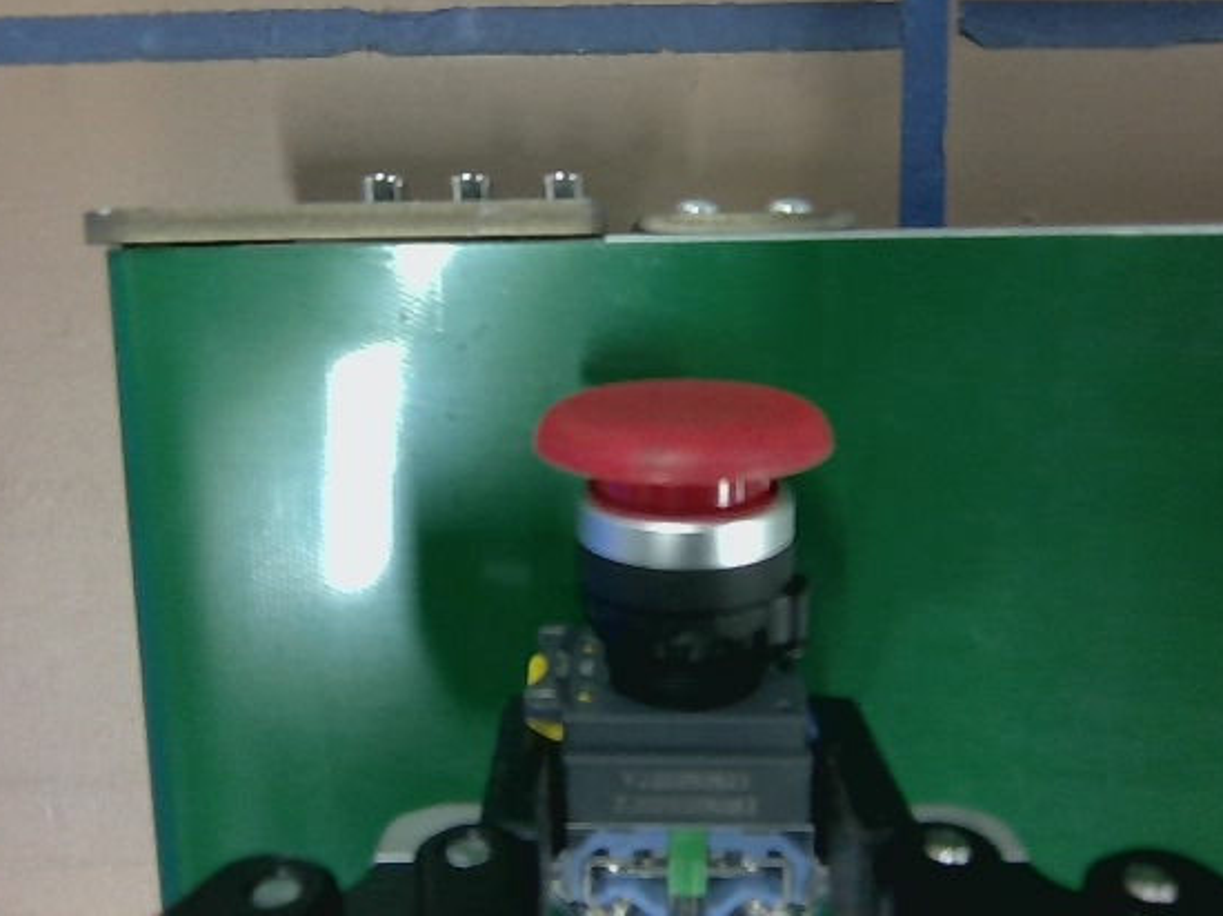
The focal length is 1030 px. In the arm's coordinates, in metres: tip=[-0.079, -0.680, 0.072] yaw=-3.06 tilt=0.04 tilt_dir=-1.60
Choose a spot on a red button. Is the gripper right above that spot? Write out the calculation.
Red button: at (665, 447)
Where the gripper would land: (695, 756)
Offset right in the image ≈ -0.005 m
Offset up in the image ≈ 0.052 m
Image right, in the arm's axes = (cos(yaw), sin(yaw)) = (cos(-3.06), sin(-3.06)) = (-0.997, -0.082)
Image up, in the arm's axes = (-sin(yaw), cos(yaw)) = (0.082, -0.997)
Move = offset right × image right + offset up × image up = -0.005 × (-0.997, -0.082) + 0.052 × (0.082, -0.997) = (0.009, -0.051) m
New position = tip + move = (-0.079, -0.680) + (0.009, -0.051) = (-0.070, -0.731) m
Length of the move = √(0.009² + (-0.051)²) = 0.052 m
Lined up (within 0.02 m)? 0.052 ≥ 0.02, so no
